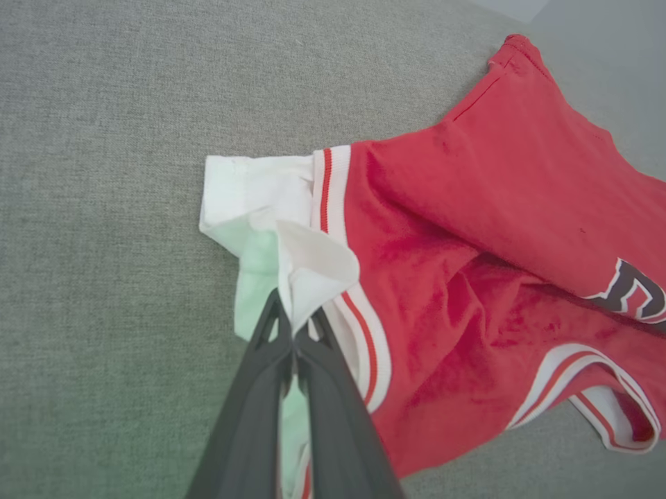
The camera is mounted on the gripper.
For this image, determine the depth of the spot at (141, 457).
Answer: 11.3 centimetres
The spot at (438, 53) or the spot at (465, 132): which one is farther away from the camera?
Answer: The spot at (438, 53)
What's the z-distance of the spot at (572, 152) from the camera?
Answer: 24.0 centimetres
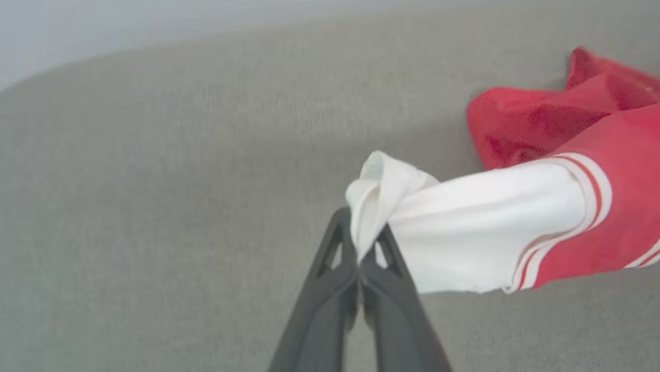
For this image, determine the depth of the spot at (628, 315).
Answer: 27.1 centimetres
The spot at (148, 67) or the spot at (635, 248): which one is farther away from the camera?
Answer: The spot at (148, 67)
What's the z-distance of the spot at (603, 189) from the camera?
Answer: 14.7 centimetres
